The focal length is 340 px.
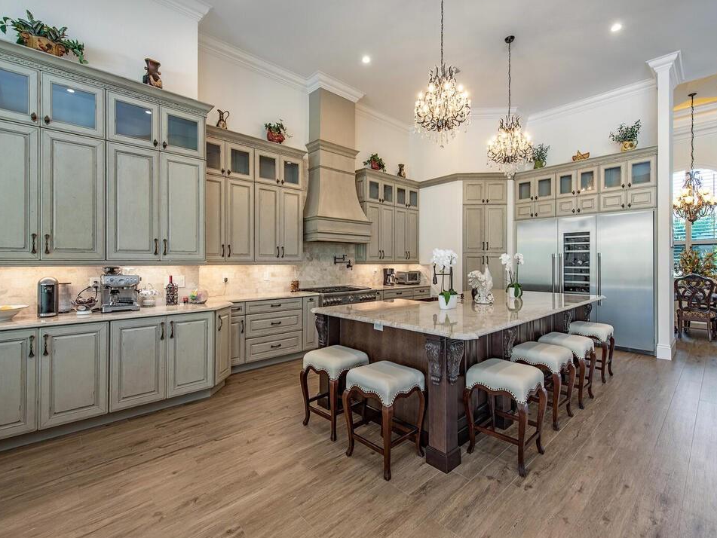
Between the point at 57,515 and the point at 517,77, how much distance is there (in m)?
6.89

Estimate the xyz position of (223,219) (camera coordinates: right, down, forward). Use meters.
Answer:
(-1.69, -0.63, 4.37)

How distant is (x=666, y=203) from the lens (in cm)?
471

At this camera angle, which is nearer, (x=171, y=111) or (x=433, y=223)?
(x=171, y=111)

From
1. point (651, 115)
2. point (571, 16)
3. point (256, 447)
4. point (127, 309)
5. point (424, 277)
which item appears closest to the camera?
point (256, 447)

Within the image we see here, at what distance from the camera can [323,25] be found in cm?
418

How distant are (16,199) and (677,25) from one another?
23.0 ft

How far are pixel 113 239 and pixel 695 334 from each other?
9.12 m

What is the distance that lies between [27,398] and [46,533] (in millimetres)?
1253

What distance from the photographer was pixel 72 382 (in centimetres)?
282

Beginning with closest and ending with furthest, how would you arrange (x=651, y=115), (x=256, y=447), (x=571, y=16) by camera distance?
(x=256, y=447)
(x=571, y=16)
(x=651, y=115)

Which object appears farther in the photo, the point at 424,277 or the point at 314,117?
the point at 424,277

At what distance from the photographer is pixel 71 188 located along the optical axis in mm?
2979

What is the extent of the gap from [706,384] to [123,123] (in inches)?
261

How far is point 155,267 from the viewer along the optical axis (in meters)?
3.72

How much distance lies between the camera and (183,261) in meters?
3.60

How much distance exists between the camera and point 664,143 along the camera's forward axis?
4.72 metres

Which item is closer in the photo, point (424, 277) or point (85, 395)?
point (85, 395)

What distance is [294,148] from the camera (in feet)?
16.5

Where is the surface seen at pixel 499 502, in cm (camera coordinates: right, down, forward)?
(82, 135, 200)

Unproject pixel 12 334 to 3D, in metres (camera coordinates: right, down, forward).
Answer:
(-2.52, 0.48, 2.58)

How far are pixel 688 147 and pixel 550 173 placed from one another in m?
4.26

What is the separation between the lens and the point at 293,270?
543 centimetres
